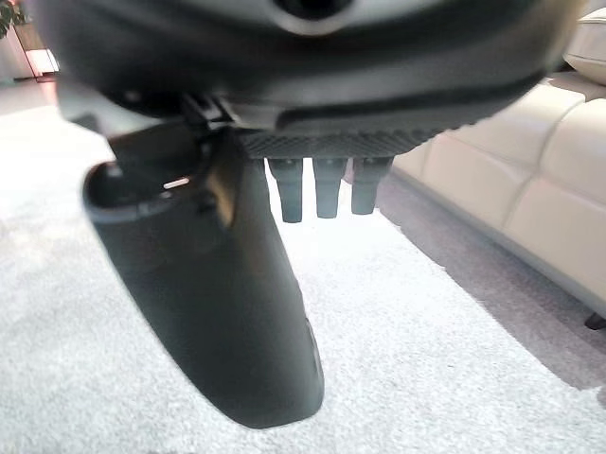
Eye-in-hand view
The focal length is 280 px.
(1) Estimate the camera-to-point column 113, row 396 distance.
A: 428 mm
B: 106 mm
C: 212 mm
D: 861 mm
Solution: A
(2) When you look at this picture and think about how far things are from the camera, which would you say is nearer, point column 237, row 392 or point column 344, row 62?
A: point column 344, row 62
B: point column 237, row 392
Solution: A
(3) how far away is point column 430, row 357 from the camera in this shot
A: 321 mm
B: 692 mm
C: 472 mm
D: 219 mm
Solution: C
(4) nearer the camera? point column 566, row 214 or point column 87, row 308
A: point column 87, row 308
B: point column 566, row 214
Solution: B
